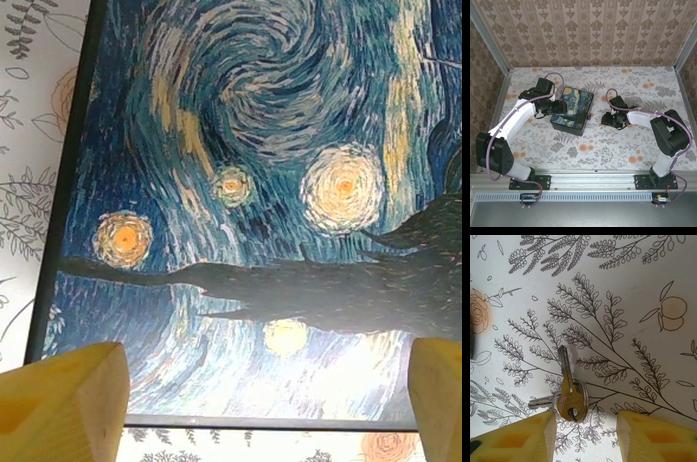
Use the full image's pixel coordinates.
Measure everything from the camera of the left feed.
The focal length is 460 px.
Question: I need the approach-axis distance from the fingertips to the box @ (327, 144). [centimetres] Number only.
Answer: 7.6

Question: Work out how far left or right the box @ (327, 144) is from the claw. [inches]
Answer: right 0.8

